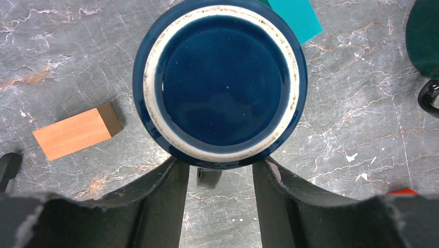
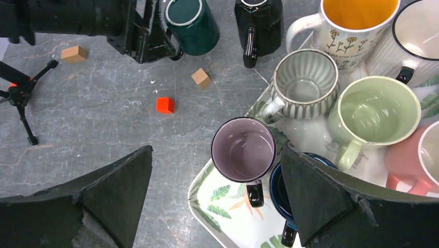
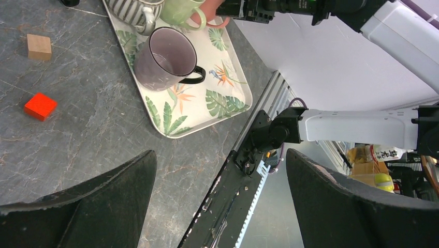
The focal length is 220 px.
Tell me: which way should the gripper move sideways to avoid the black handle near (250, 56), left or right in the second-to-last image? left
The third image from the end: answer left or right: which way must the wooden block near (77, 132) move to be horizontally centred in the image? right
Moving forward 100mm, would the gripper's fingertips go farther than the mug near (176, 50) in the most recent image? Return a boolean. false
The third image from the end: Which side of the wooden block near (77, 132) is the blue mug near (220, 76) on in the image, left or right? right
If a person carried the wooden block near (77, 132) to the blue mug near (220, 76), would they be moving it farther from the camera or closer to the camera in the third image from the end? closer
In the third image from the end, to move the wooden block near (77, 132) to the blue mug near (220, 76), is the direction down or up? up
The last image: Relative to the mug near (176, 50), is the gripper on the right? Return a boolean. true
